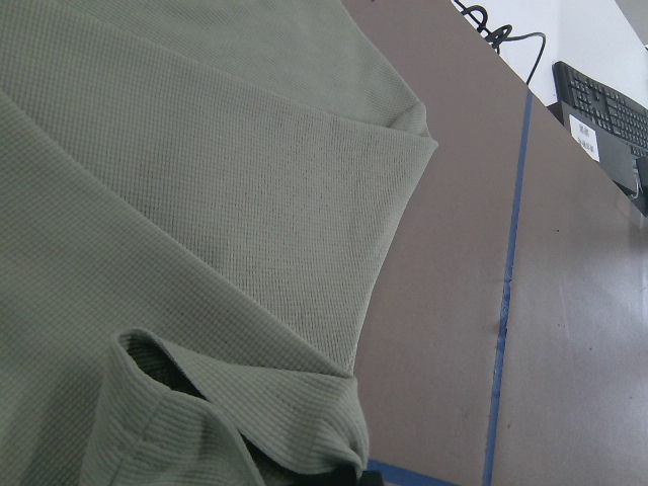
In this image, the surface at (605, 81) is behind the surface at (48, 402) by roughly 77 cm.
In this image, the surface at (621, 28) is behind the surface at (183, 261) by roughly 88 cm.
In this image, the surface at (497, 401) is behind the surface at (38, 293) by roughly 19 cm.
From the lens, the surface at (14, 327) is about 18 cm away.
